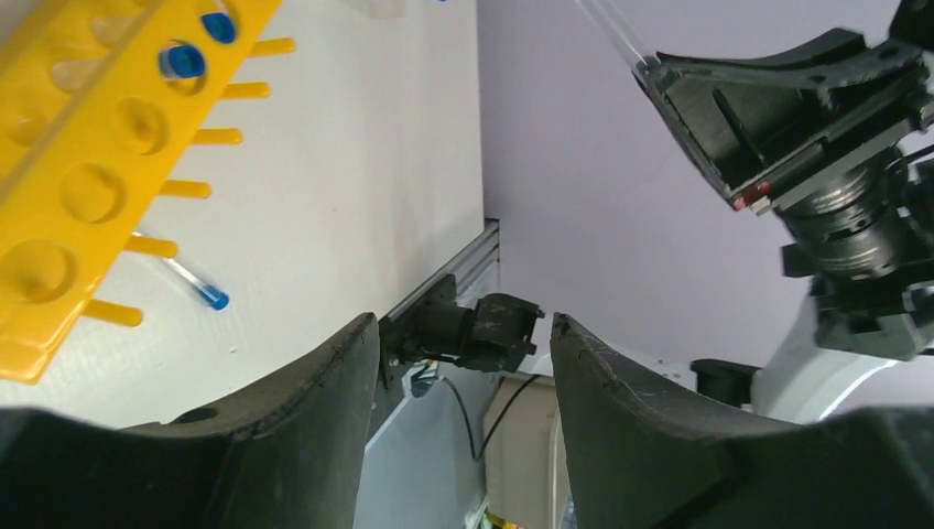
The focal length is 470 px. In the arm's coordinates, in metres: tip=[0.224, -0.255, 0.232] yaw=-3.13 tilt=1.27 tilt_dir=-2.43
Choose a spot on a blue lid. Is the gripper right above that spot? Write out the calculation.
Blue lid: at (180, 60)
Going straight down, the gripper lands at: (44, 267)
Offset right in the image ~ 0.017 m
Offset up in the image ~ 0.092 m
Image right, in the arm's axes = (cos(yaw), sin(yaw)) = (cos(-3.13), sin(-3.13)) = (-1.000, -0.012)
Image up, in the arm's axes = (-sin(yaw), cos(yaw)) = (0.012, -1.000)
Move = offset right * image right + offset up * image up = 0.017 * (-1.000, -0.012) + 0.092 * (0.012, -1.000) = (-0.016, -0.092) m
Goal = tip + move = (0.224, -0.255) + (-0.016, -0.092) = (0.208, -0.347) m
Distance to move = sqrt((-0.016)**2 + (-0.092)**2) = 0.093 m
Lined up (within 0.02 m)? 0.093 >= 0.02, so no
